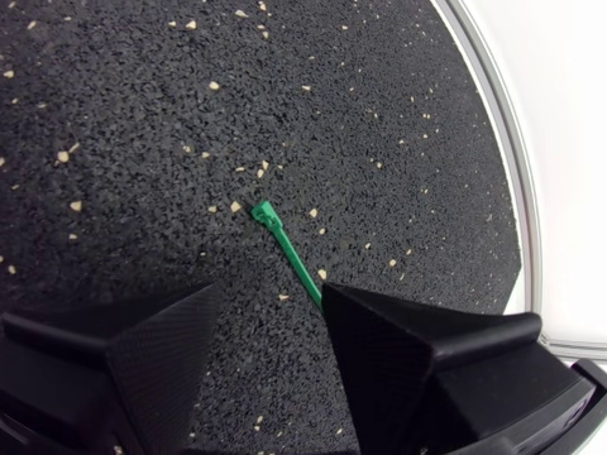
the point at x=264, y=273 distance from lens	5.3 inches
distance camera to the point at x=220, y=87	4.8 inches
the point at x=465, y=32 distance from lens	13.0 inches
farther from viewpoint the point at x=352, y=201 vs the point at x=144, y=325	The point at x=352, y=201
